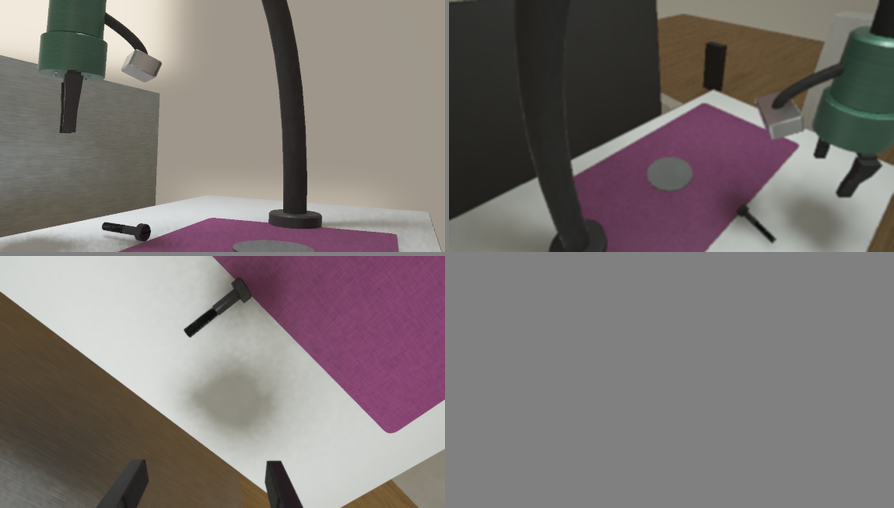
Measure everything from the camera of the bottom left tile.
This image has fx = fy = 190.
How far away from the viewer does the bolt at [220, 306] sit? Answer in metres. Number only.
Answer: 0.189
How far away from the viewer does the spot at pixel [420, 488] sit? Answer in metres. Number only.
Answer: 0.984
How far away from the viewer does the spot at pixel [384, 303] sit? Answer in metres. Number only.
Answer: 0.202
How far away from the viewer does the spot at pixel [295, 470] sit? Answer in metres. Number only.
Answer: 0.293
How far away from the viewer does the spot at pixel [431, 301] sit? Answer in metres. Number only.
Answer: 0.201
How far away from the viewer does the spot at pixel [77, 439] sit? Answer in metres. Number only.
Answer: 0.318
